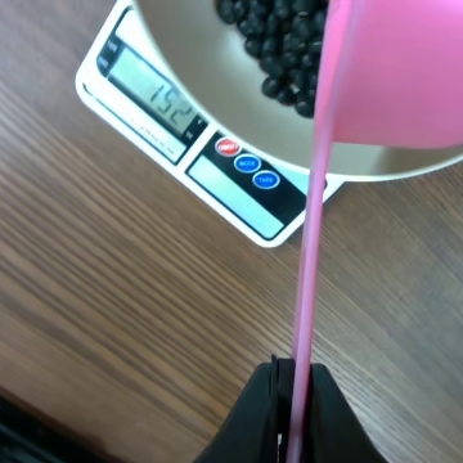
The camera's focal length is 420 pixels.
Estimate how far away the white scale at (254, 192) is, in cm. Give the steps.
Actual size: about 15.2 cm
Edges: (95, 40), (290, 233)
Apparent size = sqrt((290 - 95)^2 + (233 - 40)^2) = 274 px
Depth = focal length * actual size / apparent size = 420 * 15.2 / 274 = 23.3 cm
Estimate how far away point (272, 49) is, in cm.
18.7
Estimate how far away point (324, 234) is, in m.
0.28
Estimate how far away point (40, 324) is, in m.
0.32
